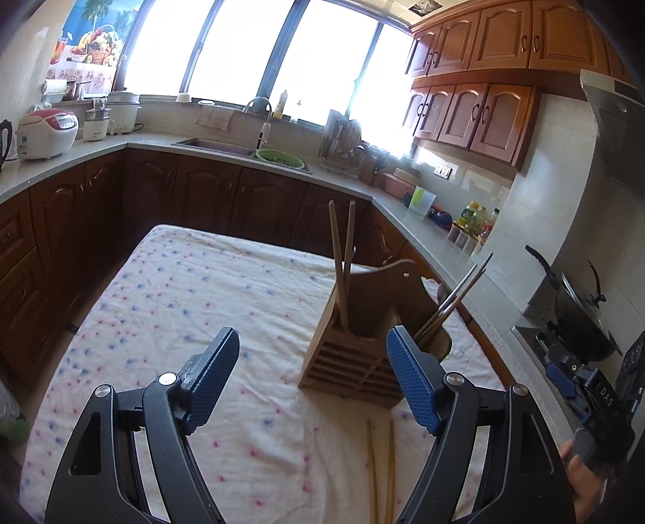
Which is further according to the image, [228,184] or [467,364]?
[228,184]

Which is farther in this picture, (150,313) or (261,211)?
(261,211)

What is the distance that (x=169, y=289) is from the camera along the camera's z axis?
1.229ft

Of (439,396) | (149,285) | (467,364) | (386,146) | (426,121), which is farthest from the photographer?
(386,146)

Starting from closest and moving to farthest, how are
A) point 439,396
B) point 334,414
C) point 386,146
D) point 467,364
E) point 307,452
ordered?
point 439,396 < point 307,452 < point 334,414 < point 467,364 < point 386,146

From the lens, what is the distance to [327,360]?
27.6 cm

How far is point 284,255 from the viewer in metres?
0.573

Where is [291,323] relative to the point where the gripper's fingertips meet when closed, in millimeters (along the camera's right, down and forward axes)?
(-31, 63, 278)

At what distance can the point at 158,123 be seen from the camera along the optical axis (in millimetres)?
1431

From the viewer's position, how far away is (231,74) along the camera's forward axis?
4.947 ft

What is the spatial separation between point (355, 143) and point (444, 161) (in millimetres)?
684

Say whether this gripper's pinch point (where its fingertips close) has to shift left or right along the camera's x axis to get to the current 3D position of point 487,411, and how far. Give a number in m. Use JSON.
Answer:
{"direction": "right", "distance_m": 0.060}

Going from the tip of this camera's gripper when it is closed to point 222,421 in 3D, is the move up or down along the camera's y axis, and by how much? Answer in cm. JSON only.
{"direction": "down", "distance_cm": 14.3}

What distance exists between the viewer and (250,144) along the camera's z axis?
64.71 inches

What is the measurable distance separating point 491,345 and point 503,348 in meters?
0.039

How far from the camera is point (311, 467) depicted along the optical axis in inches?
8.35

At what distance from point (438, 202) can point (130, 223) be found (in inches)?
80.95

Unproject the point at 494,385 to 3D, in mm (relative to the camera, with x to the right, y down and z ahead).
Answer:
(414, 271, 397)

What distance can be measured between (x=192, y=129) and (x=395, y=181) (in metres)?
1.561

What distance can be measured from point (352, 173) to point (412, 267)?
5.257 feet

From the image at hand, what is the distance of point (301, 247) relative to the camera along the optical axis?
1483 millimetres

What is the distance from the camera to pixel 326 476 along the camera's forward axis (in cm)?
20.5

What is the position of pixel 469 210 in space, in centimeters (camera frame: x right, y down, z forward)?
(92.0, -31.5, 120.3)

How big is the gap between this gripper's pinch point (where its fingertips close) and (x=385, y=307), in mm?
194

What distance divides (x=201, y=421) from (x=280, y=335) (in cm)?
31.9

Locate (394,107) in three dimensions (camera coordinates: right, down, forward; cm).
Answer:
(70.8, -133.4, 171.1)

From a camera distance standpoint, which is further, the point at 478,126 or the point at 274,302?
the point at 478,126
